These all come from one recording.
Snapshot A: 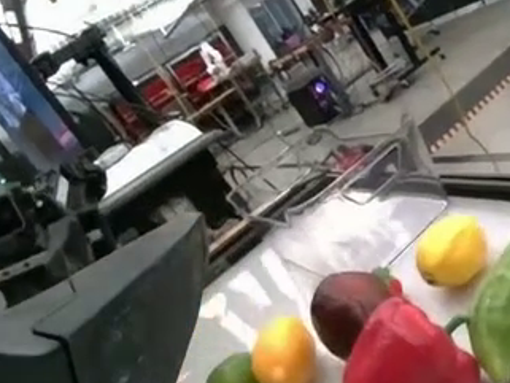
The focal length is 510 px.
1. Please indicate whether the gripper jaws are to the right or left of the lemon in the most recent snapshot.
left
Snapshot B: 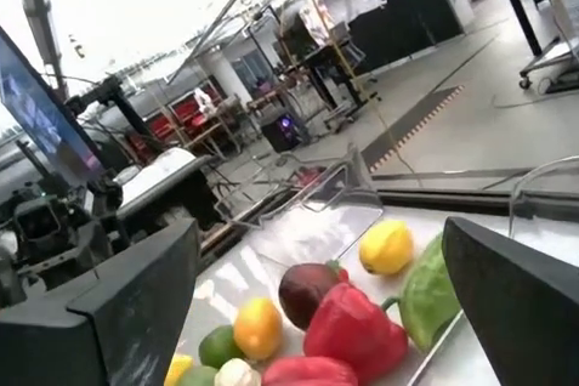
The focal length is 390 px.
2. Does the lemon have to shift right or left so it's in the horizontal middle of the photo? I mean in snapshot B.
left
